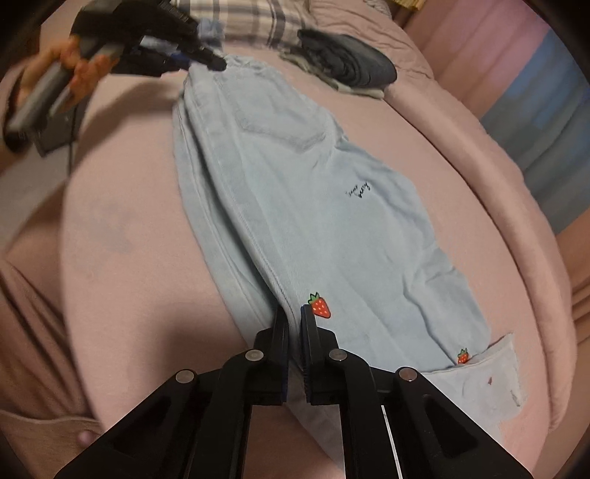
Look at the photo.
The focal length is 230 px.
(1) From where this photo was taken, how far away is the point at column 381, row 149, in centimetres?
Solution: Roughly 29.2 cm.
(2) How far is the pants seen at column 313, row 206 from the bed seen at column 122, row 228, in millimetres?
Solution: approx 134 mm
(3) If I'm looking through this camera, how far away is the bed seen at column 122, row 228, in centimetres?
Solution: The camera is 11.1 cm from the bed seen at column 122, row 228.
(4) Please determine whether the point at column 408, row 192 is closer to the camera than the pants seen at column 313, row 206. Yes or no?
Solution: no
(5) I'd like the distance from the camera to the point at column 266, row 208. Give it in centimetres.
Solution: The depth is 14.4 cm.
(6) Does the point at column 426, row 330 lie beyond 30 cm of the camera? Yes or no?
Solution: no
